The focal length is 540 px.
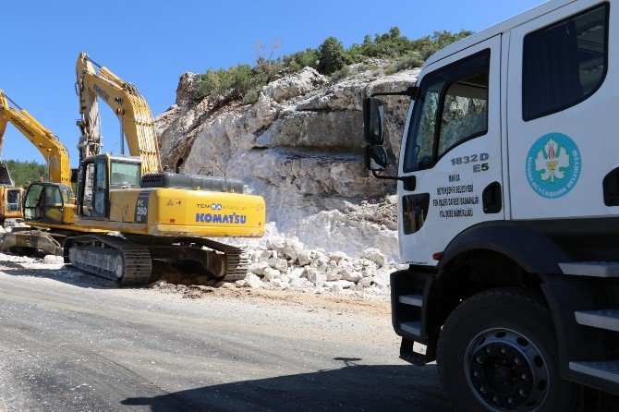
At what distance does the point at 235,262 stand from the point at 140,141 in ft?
14.3

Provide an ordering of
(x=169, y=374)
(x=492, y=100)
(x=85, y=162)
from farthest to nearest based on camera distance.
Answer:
(x=85, y=162) → (x=169, y=374) → (x=492, y=100)

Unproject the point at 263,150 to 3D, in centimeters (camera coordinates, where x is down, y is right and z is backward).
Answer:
(-236, -193, -2297)

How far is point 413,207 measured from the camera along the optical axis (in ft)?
14.6

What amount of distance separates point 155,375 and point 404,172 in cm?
298

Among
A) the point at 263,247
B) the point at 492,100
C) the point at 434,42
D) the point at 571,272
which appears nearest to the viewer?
the point at 571,272

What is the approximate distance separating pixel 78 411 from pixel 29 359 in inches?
71.1

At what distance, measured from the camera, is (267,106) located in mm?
23469

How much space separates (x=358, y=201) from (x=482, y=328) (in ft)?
53.8

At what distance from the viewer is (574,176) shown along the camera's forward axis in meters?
3.15

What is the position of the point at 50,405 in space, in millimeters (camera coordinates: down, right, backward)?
(1559, -2029, -4262)

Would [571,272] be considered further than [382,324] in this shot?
No

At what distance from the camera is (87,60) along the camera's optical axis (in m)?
16.9

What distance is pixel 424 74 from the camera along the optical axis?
454 centimetres

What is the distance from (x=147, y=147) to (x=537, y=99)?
489 inches

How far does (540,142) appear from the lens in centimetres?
339

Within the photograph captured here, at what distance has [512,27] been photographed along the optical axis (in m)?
3.70

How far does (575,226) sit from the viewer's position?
3141 mm

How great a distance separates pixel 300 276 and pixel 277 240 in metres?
3.89

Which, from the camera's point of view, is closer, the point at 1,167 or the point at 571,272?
the point at 571,272

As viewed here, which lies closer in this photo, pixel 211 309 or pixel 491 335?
pixel 491 335

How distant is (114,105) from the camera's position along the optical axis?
1509 cm

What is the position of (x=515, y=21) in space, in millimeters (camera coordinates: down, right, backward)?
(-1251, 1402, -3695)
